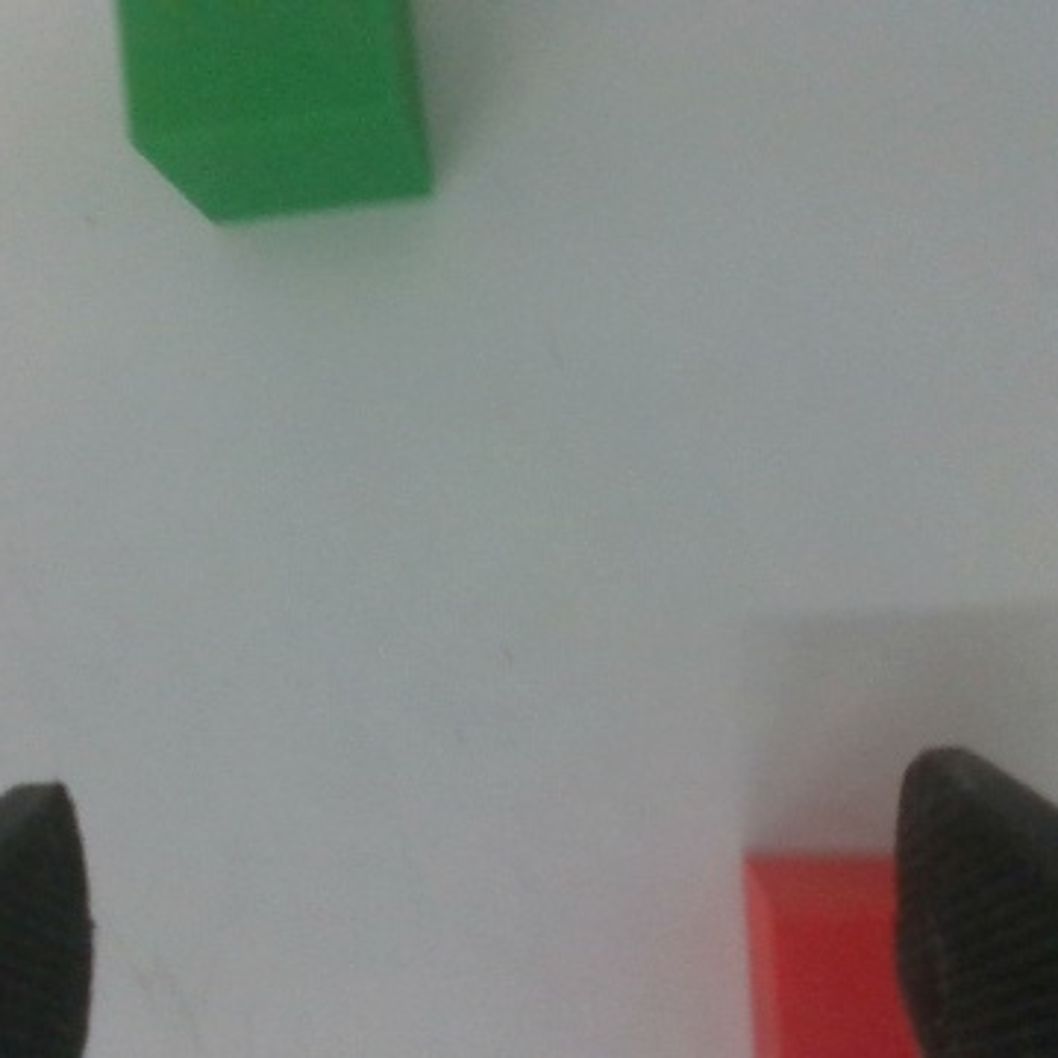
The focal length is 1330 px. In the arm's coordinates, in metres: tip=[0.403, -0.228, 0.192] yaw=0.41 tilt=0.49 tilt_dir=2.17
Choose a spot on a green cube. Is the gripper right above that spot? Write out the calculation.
Green cube: pixel (274, 89)
Spot straight below the gripper: (582, 742)
Gap right in the image ≈ -0.050 m
Gap up in the image ≈ 0.126 m
Image right, in the arm's axes = (cos(yaw), sin(yaw)) = (cos(0.41), sin(0.41)) = (0.917, 0.399)
Image up, in the arm's axes = (-sin(yaw), cos(yaw)) = (-0.399, 0.917)
Move = gap right × image right + gap up × image up = -0.050 × (0.917, 0.399) + 0.126 × (-0.399, 0.917) = (-0.096, 0.096) m
Goal = tip + move = (0.403, -0.228) + (-0.096, 0.096) = (0.307, -0.132) m
Distance to move = √((-0.096)² + 0.096²) = 0.136 m
Lined up (within 0.02 m)? 0.136 ≥ 0.02, so no
